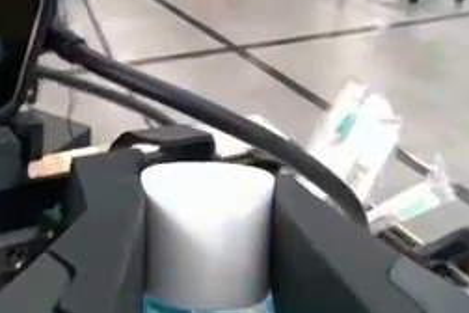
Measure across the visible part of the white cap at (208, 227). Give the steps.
Physical size: about 2.2 cm
Opposite edges: (208, 163), (208, 310)
Size in pixels = 310 - 163 = 147 px
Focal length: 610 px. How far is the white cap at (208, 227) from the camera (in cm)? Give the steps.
Distance = focal length * physical size / size in pixels = 610 * 2.2 / 147 = 9.1 cm
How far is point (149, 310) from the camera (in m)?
0.094
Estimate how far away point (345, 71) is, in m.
3.212
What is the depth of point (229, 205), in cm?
8.9
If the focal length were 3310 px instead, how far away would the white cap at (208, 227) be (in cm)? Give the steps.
Distance = focal length * physical size / size in pixels = 3310 * 2.2 / 147 = 49.5 cm
